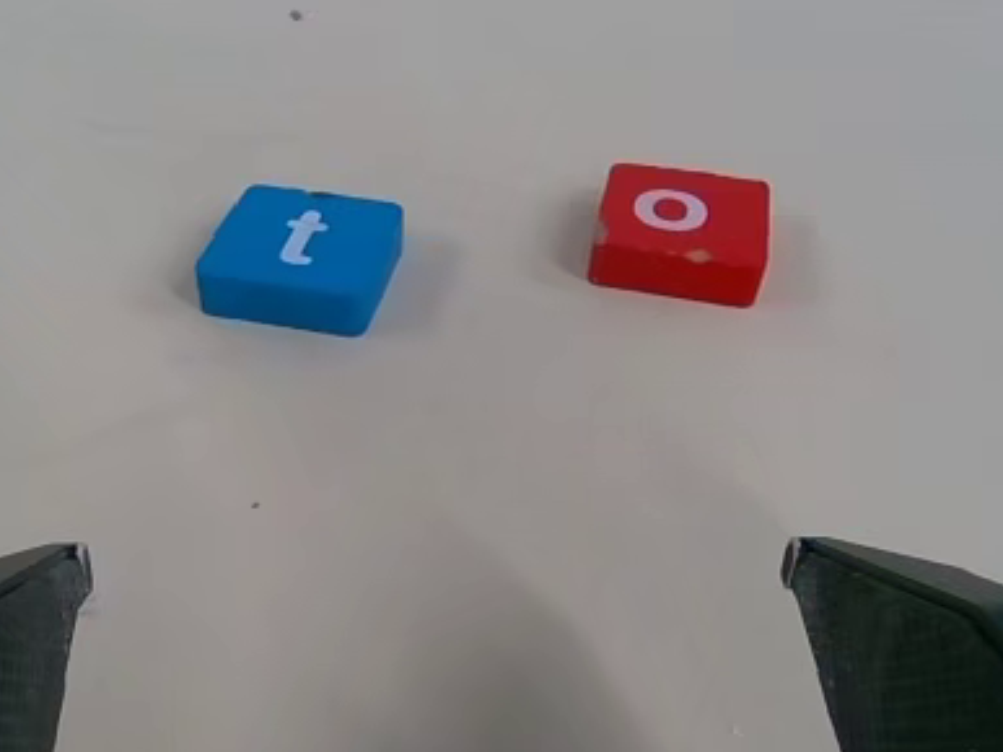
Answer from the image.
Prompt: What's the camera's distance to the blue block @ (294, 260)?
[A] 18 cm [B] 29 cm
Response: A

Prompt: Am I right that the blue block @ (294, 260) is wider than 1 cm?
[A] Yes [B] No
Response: A

